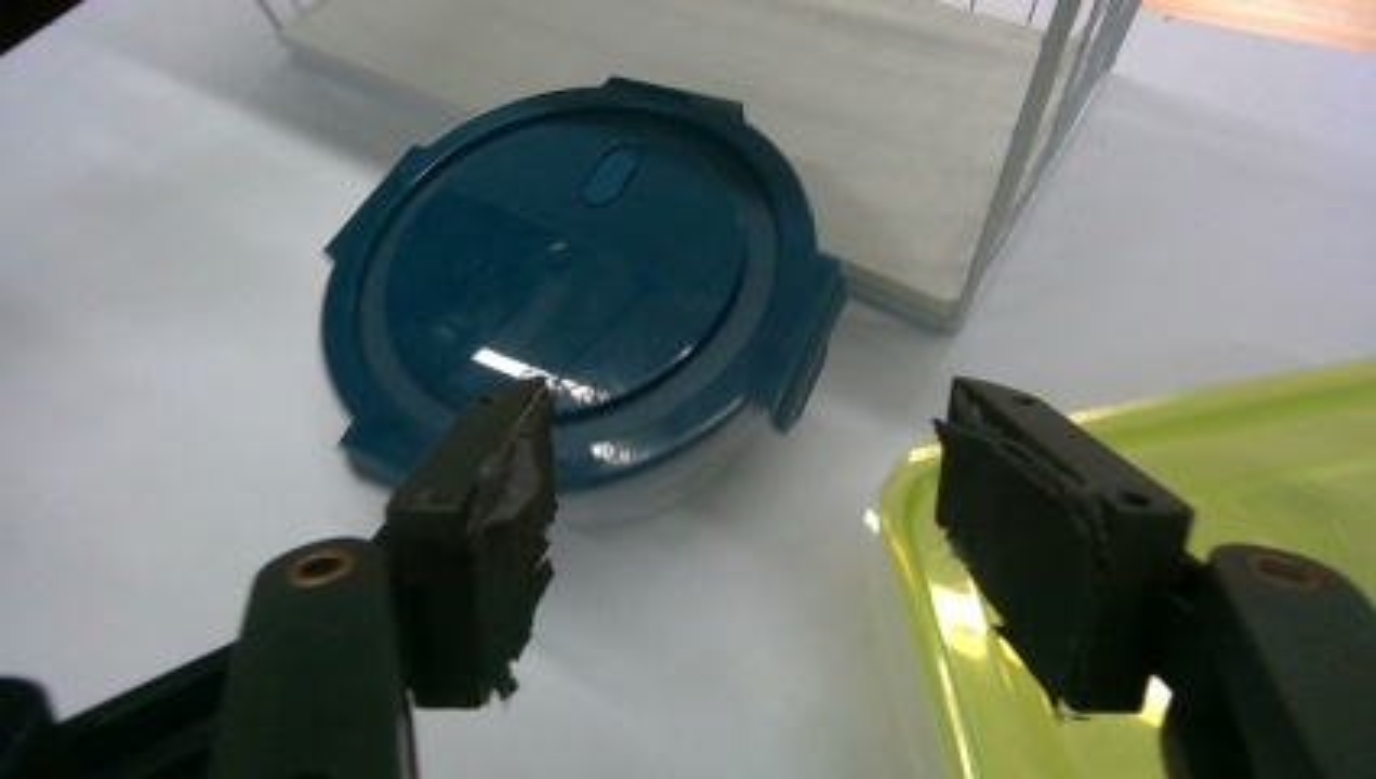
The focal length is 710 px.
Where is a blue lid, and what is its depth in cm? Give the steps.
Location: (585, 277)
Opposite edges: (322, 346), (814, 244)
Size in the image = √((814 - 322)² + (346 - 244)²) = 502 px
Real size ≈ 14.3 cm
Distance from the camera = focal length · real size / size in the image = 710 · 14.3 / 502 = 20.2 cm
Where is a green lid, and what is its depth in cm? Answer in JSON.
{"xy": [1296, 439], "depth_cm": 21.0}
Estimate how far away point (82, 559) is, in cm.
25.8
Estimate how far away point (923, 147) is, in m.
0.279
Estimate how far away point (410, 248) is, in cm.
21.1
